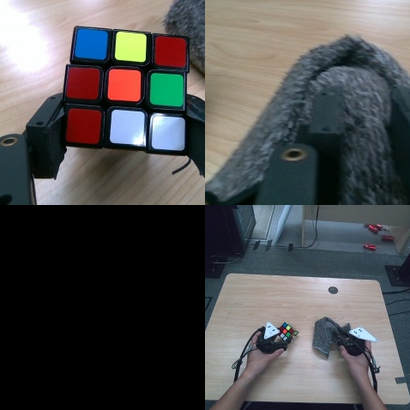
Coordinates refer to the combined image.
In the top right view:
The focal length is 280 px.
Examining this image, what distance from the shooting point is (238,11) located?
40.6cm

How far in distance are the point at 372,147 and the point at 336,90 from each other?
2.3 centimetres

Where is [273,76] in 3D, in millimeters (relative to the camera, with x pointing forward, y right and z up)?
(266, -30, 24)

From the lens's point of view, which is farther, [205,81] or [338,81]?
[205,81]

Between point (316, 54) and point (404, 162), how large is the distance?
3.88 inches

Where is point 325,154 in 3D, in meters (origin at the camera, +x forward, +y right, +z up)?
(0.075, 0.005, -0.014)

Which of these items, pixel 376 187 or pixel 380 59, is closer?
pixel 376 187

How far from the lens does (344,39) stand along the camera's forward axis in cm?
16.6

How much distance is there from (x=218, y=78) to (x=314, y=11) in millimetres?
147

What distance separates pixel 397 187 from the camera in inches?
3.34

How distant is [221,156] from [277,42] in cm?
15.0

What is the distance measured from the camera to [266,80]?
264 mm

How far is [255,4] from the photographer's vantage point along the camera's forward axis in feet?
1.347

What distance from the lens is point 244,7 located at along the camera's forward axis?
0.413 m

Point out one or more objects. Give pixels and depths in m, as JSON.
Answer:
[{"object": "cloth", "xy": [283, 126], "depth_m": 0.110}]

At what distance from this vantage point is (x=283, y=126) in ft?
0.361

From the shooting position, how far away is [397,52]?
0.249 metres
